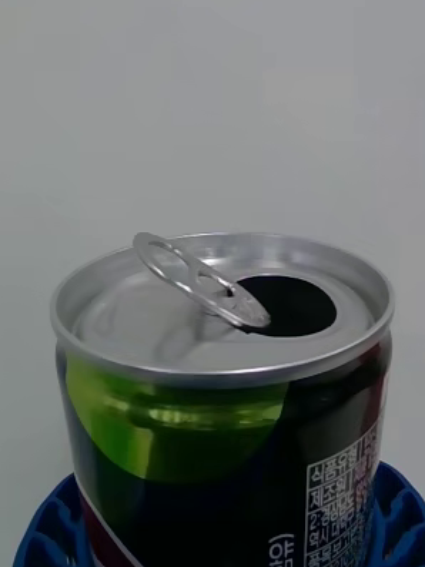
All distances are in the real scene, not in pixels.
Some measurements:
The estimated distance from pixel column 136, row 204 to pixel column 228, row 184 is 32mm.
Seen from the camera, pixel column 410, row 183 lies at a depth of 211mm.
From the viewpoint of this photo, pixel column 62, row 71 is 165mm away.
